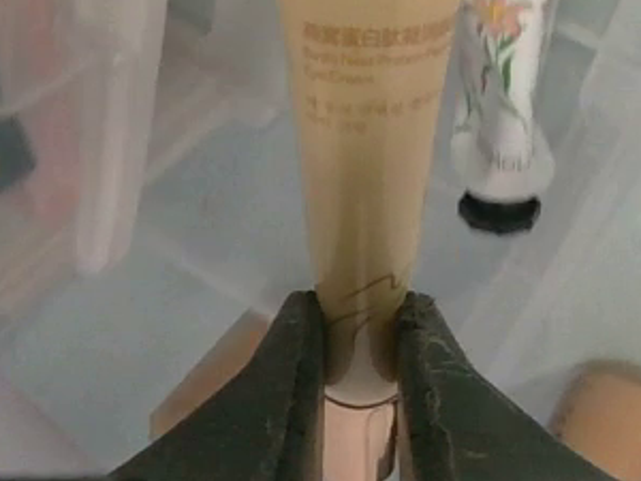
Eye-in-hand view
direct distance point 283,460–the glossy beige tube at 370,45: 4.3 cm
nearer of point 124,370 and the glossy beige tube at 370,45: The glossy beige tube at 370,45
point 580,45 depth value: 19.9 cm
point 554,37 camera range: 20.1 cm
